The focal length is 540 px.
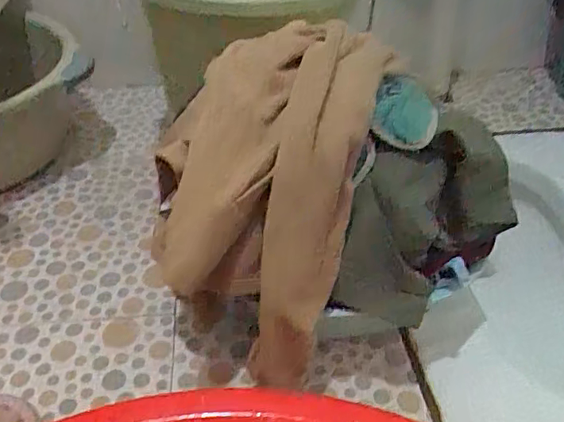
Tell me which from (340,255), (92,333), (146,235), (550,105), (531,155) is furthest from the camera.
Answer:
(550,105)

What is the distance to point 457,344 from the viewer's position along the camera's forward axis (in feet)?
1.964

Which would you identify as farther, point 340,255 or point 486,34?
point 486,34

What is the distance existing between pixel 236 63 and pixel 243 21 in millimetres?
108

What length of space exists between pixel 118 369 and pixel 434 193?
37.0cm

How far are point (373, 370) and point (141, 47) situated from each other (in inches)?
23.17

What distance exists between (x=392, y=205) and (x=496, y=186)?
4.05 inches

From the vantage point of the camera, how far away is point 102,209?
2.442ft

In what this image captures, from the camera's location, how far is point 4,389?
550 millimetres

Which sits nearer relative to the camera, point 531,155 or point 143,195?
point 143,195

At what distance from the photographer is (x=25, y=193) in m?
0.784

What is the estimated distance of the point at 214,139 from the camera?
0.473 meters

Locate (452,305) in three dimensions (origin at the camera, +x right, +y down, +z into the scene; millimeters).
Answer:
(195, 108, 616)

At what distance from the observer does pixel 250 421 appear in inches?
13.57

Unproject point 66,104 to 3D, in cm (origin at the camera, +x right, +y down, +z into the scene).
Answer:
(-37.1, -18.4, 92.7)

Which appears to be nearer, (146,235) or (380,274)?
(380,274)

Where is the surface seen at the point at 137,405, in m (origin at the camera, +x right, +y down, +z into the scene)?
(-0.092, 0.125, 0.345)

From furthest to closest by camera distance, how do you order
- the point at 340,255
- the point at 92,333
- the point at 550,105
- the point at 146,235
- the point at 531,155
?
the point at 550,105
the point at 531,155
the point at 146,235
the point at 92,333
the point at 340,255

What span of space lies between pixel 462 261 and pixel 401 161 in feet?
0.371

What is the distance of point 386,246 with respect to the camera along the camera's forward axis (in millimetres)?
490

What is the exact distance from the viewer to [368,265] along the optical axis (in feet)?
1.609

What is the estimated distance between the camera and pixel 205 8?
61.3cm

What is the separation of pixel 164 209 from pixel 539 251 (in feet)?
1.524
